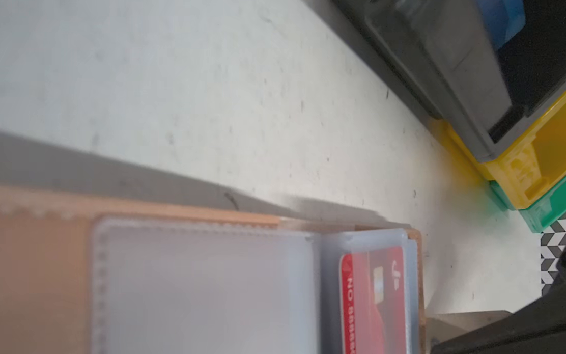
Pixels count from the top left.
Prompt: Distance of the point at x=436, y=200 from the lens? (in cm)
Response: 19.0

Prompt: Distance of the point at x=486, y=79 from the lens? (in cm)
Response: 13.5

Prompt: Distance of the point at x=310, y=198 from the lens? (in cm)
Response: 10.5

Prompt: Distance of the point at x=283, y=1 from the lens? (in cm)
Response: 10.7

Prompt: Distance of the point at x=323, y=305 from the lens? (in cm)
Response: 9.7

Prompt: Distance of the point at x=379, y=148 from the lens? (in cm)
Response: 14.5

